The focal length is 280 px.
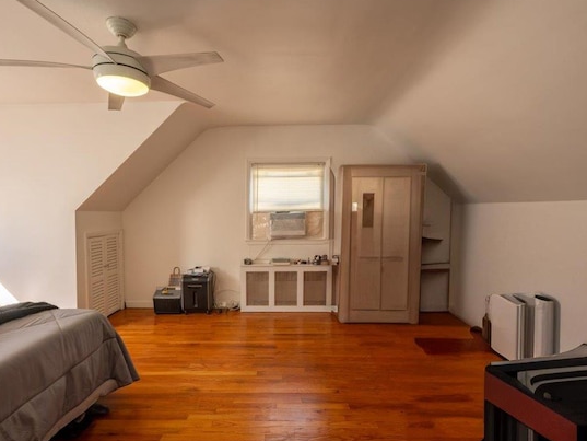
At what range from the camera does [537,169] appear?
94.4 inches

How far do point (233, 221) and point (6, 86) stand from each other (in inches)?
105

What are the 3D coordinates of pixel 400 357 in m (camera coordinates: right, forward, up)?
(1.00, 2.71, -1.29)

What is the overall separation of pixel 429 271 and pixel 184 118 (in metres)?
3.79

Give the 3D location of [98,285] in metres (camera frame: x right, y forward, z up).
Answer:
(-2.41, 3.26, -0.80)

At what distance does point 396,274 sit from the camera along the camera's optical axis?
11.6ft

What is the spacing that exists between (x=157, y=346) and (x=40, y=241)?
175 centimetres

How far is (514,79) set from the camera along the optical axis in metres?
1.91

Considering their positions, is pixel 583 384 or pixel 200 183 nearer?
pixel 583 384

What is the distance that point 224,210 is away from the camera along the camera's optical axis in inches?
155

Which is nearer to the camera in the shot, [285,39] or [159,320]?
[285,39]

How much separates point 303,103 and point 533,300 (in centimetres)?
286

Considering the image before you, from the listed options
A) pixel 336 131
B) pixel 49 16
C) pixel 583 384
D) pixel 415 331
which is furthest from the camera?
pixel 336 131

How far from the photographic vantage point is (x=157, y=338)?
9.62 ft

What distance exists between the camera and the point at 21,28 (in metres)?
1.67

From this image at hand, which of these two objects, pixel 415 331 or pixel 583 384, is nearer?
pixel 583 384

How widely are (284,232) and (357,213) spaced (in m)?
1.00

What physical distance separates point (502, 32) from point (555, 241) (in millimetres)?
1778

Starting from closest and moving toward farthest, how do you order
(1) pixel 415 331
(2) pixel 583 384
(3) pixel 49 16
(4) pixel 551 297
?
(2) pixel 583 384 < (3) pixel 49 16 < (4) pixel 551 297 < (1) pixel 415 331

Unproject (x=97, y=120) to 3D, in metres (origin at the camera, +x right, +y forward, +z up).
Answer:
(-2.12, 2.89, 1.07)

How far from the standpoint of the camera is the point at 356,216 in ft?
11.5

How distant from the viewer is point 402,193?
3.50 m

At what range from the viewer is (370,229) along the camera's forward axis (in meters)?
3.53
